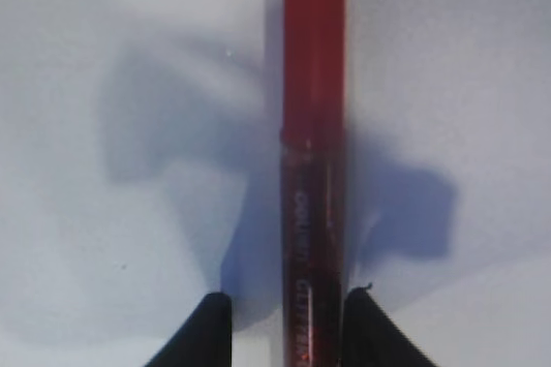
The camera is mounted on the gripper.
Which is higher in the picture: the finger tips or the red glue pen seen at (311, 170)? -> the red glue pen seen at (311, 170)
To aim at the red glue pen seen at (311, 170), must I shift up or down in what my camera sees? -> up
